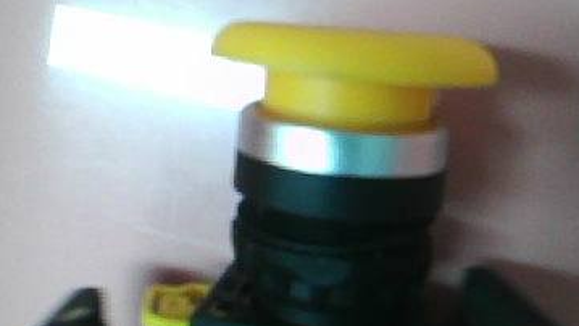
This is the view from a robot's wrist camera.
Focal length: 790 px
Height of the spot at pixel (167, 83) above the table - 0mm
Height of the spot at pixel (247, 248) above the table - 34mm
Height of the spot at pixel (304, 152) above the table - 38mm
